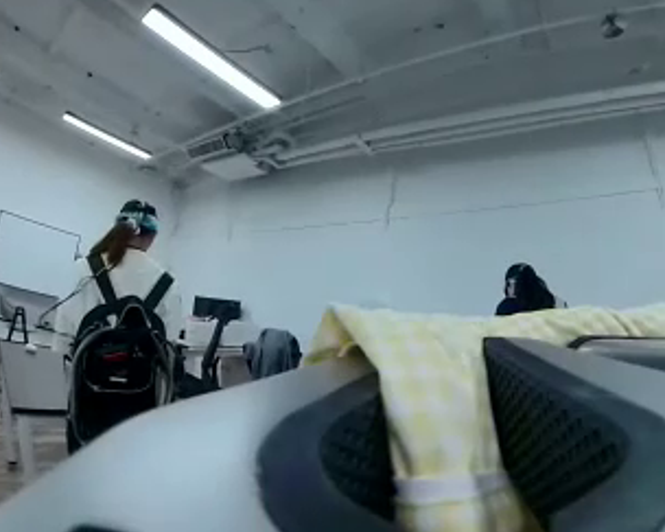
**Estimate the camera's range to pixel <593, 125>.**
1.91 m

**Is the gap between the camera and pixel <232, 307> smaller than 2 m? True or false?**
false

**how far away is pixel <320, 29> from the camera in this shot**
2.46 m

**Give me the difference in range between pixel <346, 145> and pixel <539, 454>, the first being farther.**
2.86 m

